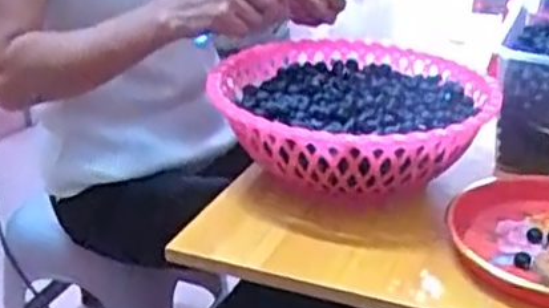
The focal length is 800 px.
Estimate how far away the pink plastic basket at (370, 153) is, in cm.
86.0
